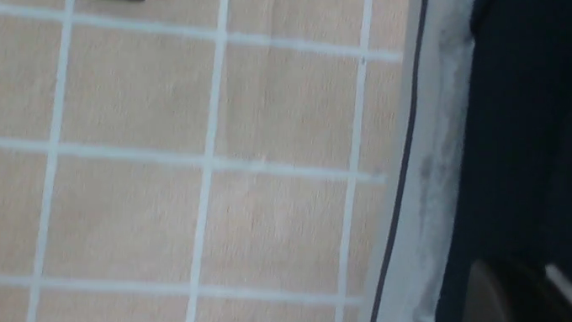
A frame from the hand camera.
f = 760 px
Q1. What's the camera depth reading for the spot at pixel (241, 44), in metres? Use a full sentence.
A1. In camera coordinates, the spot at pixel (241, 44) has a depth of 0.245 metres.

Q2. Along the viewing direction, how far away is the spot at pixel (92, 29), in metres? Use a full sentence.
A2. The distance between the lens and the spot at pixel (92, 29) is 0.236 metres.

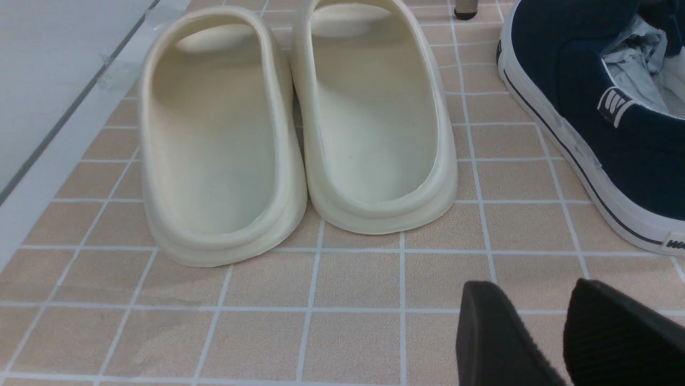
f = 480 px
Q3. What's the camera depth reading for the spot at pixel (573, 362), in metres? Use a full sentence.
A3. In camera coordinates, the spot at pixel (573, 362) has a depth of 0.109 metres.

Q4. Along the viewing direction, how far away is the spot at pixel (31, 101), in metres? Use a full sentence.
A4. The distance between the lens and the spot at pixel (31, 101) is 0.443 metres.

